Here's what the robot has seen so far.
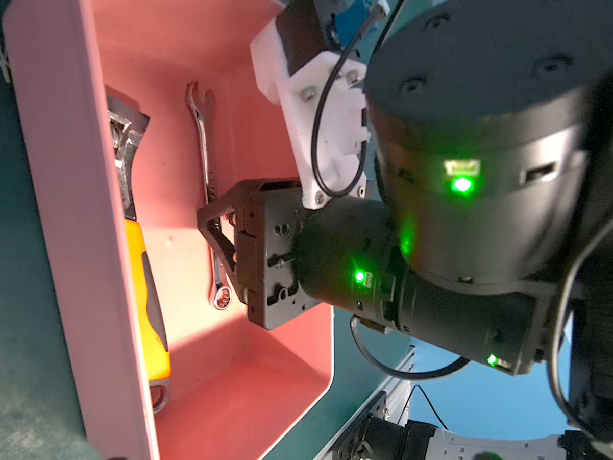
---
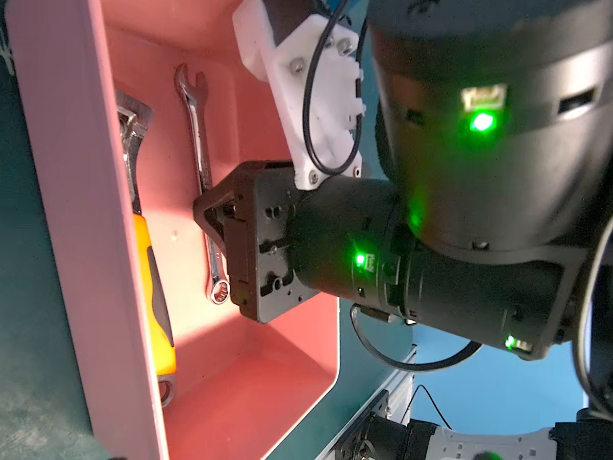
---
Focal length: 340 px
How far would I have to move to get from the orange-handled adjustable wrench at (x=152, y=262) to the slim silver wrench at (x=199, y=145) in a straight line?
7.9 centimetres
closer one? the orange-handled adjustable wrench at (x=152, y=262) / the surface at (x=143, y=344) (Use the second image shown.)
The surface at (x=143, y=344)
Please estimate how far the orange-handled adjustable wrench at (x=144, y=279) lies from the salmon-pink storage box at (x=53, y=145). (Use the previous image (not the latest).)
8.2 centimetres
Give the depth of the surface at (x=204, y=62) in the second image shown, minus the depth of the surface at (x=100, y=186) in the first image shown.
11.1 centimetres
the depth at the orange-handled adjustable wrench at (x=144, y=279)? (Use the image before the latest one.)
19.7 centimetres
